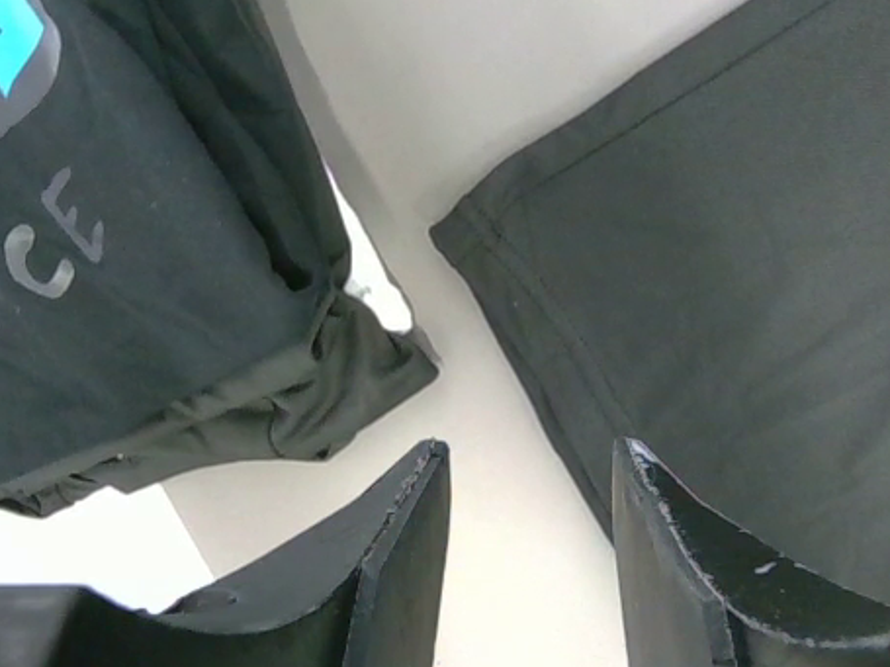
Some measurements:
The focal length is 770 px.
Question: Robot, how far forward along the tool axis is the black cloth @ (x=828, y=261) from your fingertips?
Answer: 0.093 m from the fingertips.

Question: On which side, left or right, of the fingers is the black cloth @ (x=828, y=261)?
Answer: Going by the photo, right.

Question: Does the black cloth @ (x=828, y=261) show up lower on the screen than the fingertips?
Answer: No.

